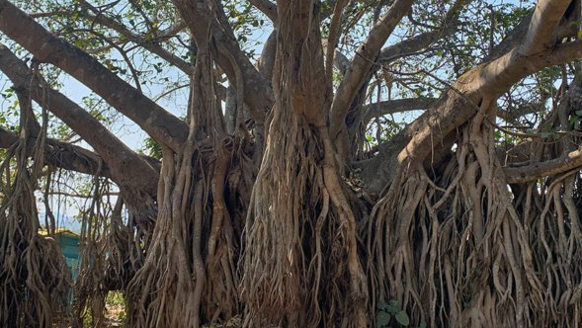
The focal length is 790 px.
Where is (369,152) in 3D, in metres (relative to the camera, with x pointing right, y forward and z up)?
(0.78, 7.97, 0.11)

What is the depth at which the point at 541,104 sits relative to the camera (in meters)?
7.25

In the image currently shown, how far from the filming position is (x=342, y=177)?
651 cm

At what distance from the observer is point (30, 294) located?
23.4ft

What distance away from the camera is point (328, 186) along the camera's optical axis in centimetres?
609

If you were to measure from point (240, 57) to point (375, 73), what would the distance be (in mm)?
1411

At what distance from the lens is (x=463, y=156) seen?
21.2 feet

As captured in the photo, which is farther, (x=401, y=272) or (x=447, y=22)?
(x=447, y=22)

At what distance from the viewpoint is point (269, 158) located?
5.82 m

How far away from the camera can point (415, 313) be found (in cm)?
624

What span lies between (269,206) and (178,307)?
1237 millimetres

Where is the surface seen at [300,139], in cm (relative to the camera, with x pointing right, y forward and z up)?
(7, 600, 18)

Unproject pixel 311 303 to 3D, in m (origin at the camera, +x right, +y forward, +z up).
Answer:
(0.15, 5.91, -1.04)

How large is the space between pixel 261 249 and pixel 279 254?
0.17 meters

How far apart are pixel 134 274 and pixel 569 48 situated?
4.26m

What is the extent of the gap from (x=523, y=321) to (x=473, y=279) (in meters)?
0.49

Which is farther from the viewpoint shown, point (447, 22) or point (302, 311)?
point (447, 22)

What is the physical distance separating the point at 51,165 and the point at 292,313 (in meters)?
3.45

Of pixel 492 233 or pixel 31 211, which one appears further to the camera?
pixel 31 211

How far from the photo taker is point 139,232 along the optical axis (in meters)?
7.48

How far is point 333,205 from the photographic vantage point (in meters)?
6.11
